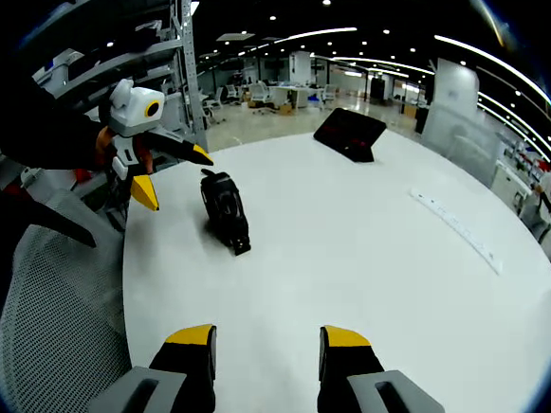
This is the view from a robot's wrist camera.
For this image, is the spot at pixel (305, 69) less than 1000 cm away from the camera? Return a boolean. True
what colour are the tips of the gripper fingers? they're yellow.
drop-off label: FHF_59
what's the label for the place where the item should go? FHF_59
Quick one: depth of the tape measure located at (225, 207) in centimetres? Maybe 26.2 cm.
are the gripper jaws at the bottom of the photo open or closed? open
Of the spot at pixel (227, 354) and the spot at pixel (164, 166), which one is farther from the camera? The spot at pixel (164, 166), it's more distant.
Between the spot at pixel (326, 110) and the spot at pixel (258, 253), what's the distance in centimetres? Around 495.4 cm.
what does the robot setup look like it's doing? it looks like a gripper is reaching to pick up or handle a small item on a tabletop.
